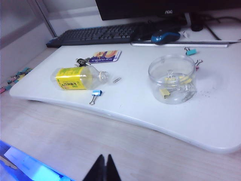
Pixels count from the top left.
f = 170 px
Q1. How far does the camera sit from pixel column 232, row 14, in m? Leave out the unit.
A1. 0.548

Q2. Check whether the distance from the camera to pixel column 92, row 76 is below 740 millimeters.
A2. Yes.

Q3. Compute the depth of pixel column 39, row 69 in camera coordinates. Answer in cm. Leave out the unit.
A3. 70.0

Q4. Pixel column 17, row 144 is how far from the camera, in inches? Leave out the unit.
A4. 19.8

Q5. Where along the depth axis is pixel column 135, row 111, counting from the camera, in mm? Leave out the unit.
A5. 393

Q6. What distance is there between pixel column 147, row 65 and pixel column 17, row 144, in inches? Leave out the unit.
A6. 17.5

